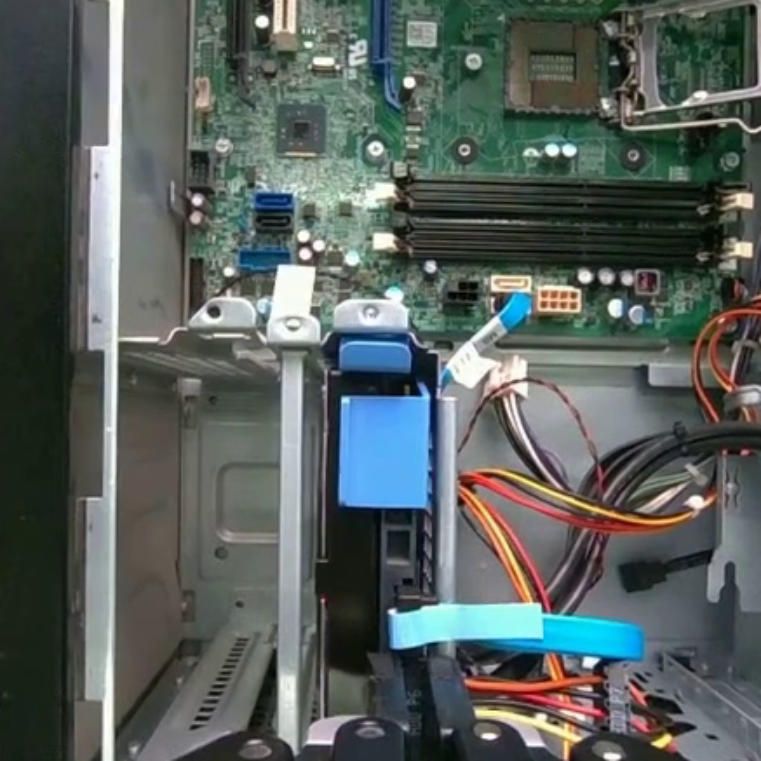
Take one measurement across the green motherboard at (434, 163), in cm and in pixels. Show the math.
Physical span ≈ 24.0 cm
Endpoints: (191, 160), (740, 169)
Span in pixels = √((740 − 191)² + (169 − 160)²) = 549 px
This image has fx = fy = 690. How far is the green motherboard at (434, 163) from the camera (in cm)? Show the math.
Depth = focal length × physical span / span in pixels = 690 × 24.0 / 549 = 30.2 cm
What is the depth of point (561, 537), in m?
0.311
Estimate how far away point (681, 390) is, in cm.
31.5
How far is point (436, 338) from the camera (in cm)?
30.8
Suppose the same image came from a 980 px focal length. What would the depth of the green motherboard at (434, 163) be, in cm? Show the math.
Depth = focal length × physical span / span in pixels = 980 × 24.0 / 549 = 42.8 cm
